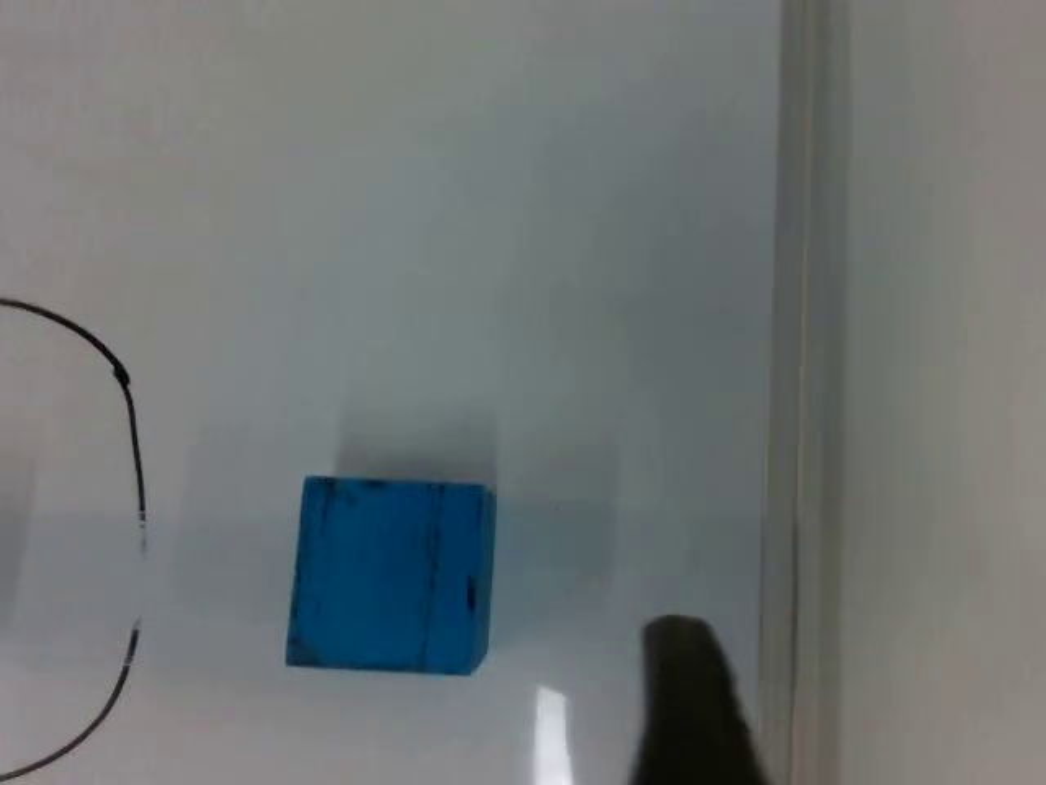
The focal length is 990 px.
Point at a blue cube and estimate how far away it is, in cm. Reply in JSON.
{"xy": [394, 573], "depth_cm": 25.4}
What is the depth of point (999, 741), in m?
0.293
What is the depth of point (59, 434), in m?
0.320
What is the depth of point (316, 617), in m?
0.254
